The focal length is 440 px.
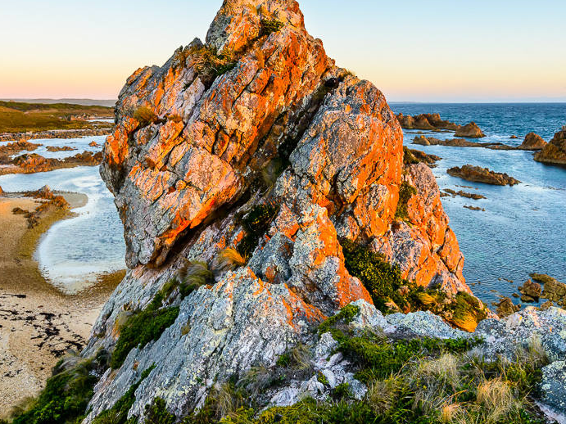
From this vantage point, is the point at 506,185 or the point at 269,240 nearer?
the point at 269,240

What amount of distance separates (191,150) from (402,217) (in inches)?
348

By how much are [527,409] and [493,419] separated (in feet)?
3.04

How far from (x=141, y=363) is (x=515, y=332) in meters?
8.98

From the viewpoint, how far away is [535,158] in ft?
257

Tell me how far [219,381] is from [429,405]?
13.6ft

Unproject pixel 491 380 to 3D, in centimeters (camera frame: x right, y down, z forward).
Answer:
(336, 269, 749)

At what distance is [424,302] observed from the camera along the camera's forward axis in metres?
15.5

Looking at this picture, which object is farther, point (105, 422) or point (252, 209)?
point (252, 209)

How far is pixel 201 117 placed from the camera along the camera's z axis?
1731cm

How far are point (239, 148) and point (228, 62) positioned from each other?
4.07 metres

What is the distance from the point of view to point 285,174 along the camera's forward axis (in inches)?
653

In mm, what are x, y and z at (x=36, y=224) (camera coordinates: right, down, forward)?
(-23816, 1101, 41292)

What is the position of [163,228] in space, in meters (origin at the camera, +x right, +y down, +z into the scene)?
(-4.67, 0.59, 16.85)

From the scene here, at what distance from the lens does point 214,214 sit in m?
17.6

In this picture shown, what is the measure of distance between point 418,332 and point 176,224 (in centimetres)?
986

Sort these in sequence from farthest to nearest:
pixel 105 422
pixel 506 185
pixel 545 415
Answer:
pixel 506 185 > pixel 105 422 > pixel 545 415

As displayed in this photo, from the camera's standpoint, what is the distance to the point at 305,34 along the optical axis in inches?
767

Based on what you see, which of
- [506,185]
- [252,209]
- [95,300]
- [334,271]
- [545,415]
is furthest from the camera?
[506,185]

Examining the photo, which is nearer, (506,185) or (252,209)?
(252,209)

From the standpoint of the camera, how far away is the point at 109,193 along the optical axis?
55.2m

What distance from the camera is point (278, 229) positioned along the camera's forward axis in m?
14.9

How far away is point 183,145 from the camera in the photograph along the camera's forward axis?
17230 millimetres
